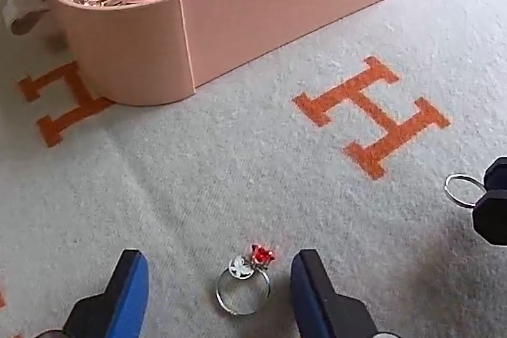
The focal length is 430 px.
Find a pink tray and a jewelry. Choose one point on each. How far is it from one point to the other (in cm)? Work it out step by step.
Pink tray: pixel (147, 52), depth ≈ 14.1 cm
Jewelry: pixel (244, 268), depth ≈ 12.9 cm
Gap across the image ≈ 7.7 cm
Depth gap = 14.1 - 12.9 = 1.2 cm
Distance = √(gap across the image² + depth gap²) = √(7.7² + 1.2²) = 7.8 cm
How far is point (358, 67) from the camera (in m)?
0.169
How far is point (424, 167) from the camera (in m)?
0.143
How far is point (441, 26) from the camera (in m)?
0.180
